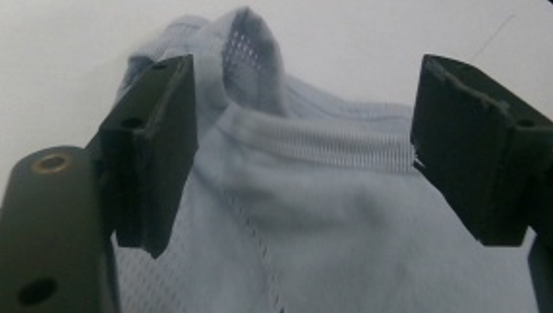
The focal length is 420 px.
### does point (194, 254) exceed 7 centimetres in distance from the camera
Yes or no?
yes

